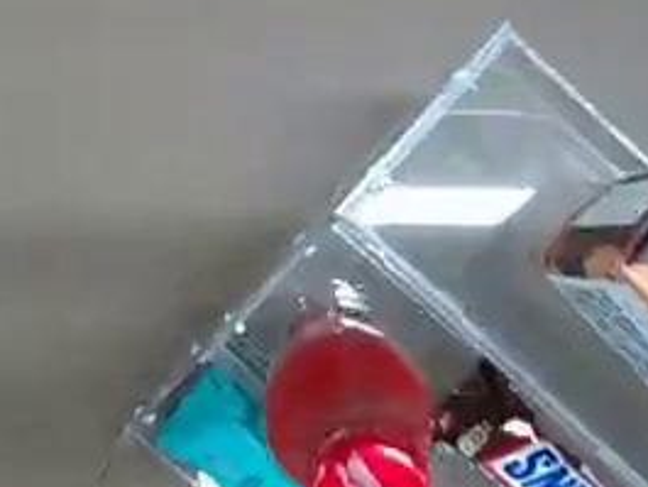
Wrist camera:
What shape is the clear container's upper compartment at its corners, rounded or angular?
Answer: It is angular, with straight walls meeting at sharp corners.
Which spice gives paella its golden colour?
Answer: Saffron
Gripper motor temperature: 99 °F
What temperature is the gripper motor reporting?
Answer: The gripper motor is reporting 99 °F.
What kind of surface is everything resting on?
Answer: Everything rests on a plain, smooth-looking grey surface.
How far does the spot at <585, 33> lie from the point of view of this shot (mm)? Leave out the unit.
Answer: 470
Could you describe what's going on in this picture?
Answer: A clear plastic container with a dividing wall sits on a plain grey surface, seen from above. One section holds a bottle of red liquid, something bright turquoise and a Snickers-style wrapper. A shiny object is partly visible at the right edge.
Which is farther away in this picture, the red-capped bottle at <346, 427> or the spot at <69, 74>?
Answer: spot at <69, 74>
